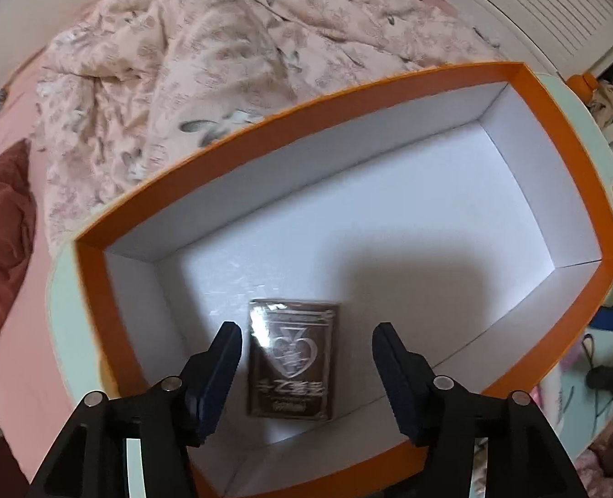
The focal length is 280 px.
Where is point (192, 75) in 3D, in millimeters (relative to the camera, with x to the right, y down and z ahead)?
(-141, -218, 281)

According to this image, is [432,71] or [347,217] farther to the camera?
[347,217]

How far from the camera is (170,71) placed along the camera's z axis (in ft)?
1.016

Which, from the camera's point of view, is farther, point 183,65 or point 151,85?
point 151,85

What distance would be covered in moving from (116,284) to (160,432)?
0.246 ft

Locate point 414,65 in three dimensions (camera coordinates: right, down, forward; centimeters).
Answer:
(19.6, -33.5, 40.4)

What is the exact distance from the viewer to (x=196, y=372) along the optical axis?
8.1 centimetres

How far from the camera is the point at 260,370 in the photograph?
0.128 m

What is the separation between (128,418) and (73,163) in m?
0.517

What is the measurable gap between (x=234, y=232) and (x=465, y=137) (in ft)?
0.529

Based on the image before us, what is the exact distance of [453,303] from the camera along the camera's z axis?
140 millimetres

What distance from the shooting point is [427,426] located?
0.060 meters

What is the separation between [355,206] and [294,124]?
6.4cm

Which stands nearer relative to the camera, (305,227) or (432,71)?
(432,71)

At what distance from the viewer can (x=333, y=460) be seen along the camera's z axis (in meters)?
0.089

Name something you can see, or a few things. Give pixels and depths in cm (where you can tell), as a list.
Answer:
- orange box [548, 103]
- pink floral duvet [239, 57]: 28.7 cm
- brown card pack [293, 358]: 12.8 cm

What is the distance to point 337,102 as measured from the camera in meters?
0.100

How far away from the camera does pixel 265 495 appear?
75mm
